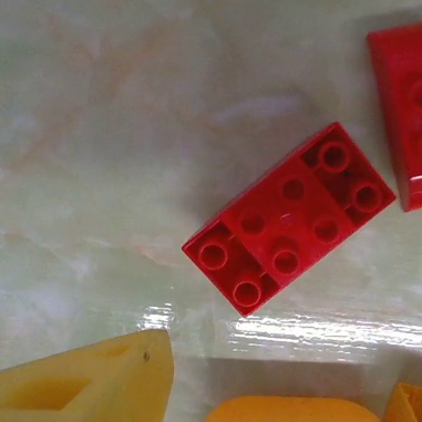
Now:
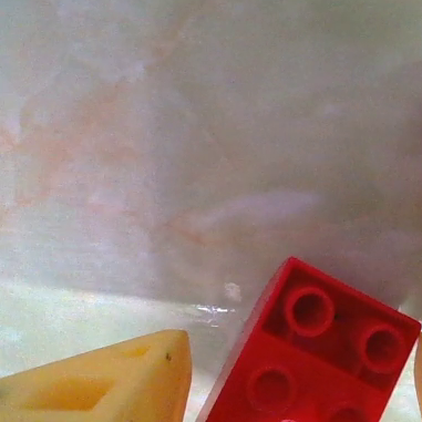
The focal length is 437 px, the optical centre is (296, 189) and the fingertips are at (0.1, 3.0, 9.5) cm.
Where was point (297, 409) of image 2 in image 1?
[303, 208]
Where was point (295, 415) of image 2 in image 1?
[300, 212]
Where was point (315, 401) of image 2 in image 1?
[314, 209]
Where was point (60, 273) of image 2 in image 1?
[113, 156]
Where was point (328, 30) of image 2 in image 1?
out of view
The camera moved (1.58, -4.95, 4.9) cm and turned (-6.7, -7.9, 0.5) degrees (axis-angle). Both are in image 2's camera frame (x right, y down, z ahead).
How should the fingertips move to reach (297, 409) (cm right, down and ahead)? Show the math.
Same point in image 1: (303, 208)
Lens distortion: small
Without the rotation = (303, 208) rotated by (6.7, 7.9, -0.5) degrees = (364, 156)
Parallax in y = 156 − 409 = -253 px
Pixels from centre = 156 − 189 = -33 px
Depth = (focal length × move down − pixels from centre × move ahead) / parallax = (437 × (-4.95) − (-33) × 4.9) / (-253) = (-2163.15 − (-161.7)) / (-253) = -2001.45 / (-253) = 7.9 cm
Right of the camera = (x − centre x) × depth / focal length = (297 − 296) × 7.9 / 437 = 0.0 cm
Down from the camera = (y − centre y) × depth / focal length = (409 − 189) × 7.9 / 437 = 4.0 cm
Offset = (right, down, depth) − fingertips = (0.0, 4.0, 7.9) − (0.1, 3.0, 9.5) = (-0.1, 1.0, -1.6) cm
Would closing now pinch that exact spot? yes
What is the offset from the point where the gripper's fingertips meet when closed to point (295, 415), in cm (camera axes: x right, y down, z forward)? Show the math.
Same point in image 1: (300, 212)
Lens distortion: small
Without the rotation = (300, 212) rotated by (6.7, 7.9, -0.5) degrees = (361, 160)
Parallax in y = 160 − 415 = -255 px
Pixels from centre = 160 − 189 = -29 px
Depth = (focal length × move down − pixels from centre × move ahead) / parallax = (437 × (-4.95) − (-29) × 4.9) / (-255) = (-2163.15 − (-142.1)) / (-255) = -2021.05 / (-255) = 7.9 cm
Right of the camera = (x − centre x) × depth / focal length = (295 − 296) × 7.9 / 437 = 0.0 cm
Down from the camera = (y − centre y) × depth / focal length = (415 − 189) × 7.9 / 437 = 4.1 cm
Offset = (right, down, depth) − fingertips = (0.0, 4.1, 7.9) − (0.1, 3.0, 9.5) = (-0.1, 1.1, -1.6) cm
Would closing now pinch that exact spot? yes
